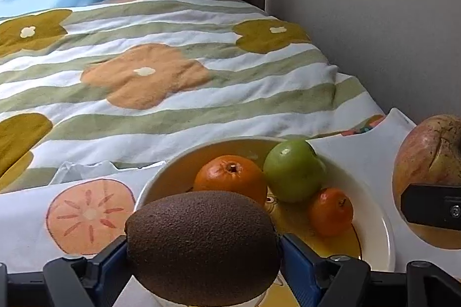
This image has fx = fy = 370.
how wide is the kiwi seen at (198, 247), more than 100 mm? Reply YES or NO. NO
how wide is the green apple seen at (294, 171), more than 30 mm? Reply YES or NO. YES
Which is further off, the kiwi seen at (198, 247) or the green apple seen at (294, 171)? The green apple
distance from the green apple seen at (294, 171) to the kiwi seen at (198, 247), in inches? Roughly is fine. 7 in
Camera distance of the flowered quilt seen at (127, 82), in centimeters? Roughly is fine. 80 cm
